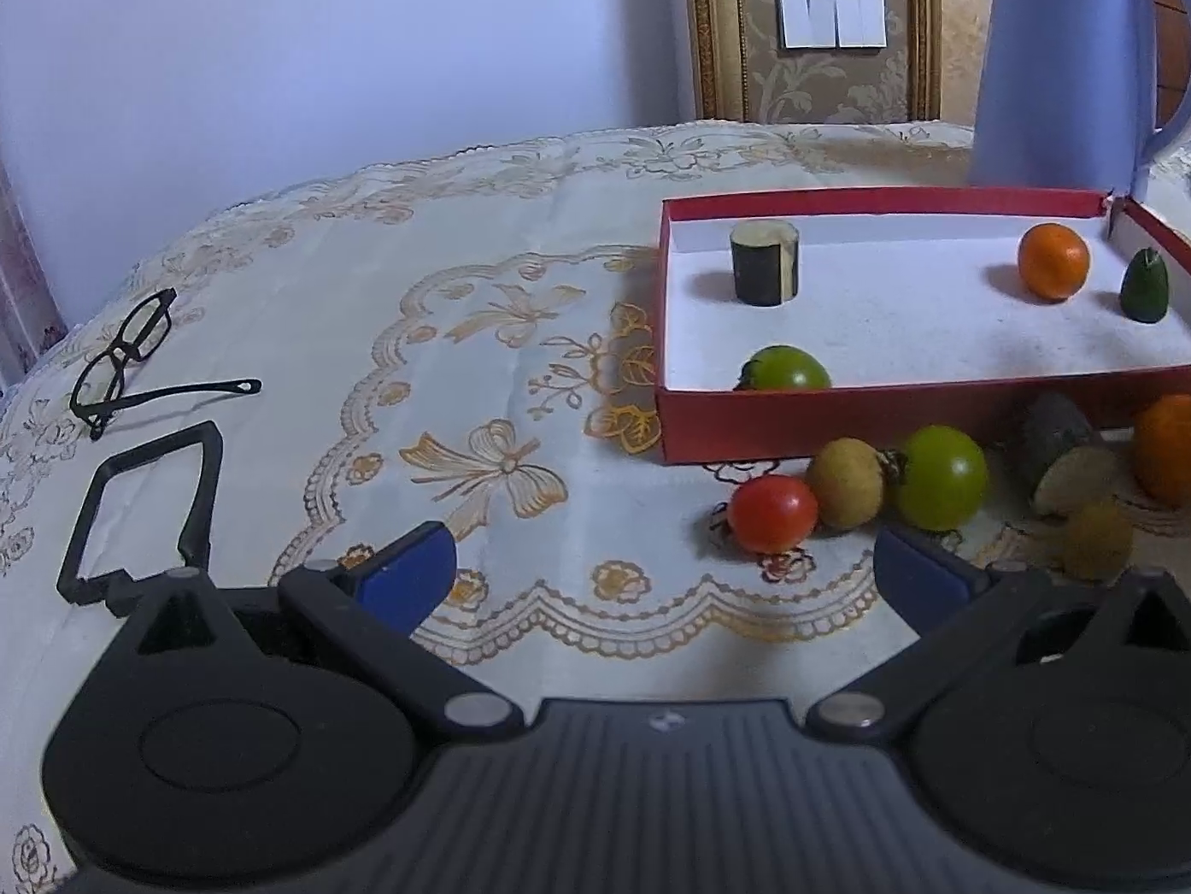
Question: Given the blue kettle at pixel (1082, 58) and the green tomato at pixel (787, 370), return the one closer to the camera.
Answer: the green tomato

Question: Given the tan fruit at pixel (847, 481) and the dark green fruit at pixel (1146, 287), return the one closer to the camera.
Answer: the tan fruit

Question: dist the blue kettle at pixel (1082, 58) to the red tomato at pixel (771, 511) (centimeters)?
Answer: about 39 centimeters

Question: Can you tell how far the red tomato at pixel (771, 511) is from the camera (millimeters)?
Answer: about 190 millimeters

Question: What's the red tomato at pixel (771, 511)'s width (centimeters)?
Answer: about 3 centimeters

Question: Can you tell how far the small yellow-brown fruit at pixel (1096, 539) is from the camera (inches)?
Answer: about 6 inches

